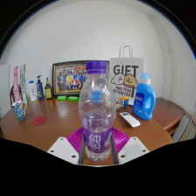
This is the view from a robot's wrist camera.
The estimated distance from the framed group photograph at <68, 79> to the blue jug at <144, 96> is 65.3 cm.
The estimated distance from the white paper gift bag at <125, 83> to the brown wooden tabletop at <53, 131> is 52.6 cm.
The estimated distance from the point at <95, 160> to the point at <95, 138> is 8.9 cm.
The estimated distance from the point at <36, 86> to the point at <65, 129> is 80.6 cm.
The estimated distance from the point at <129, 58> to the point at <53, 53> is 78.2 cm.
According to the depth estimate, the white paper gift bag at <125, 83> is 51.9 cm from the camera.
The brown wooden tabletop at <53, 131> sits 25.2 cm from the camera.
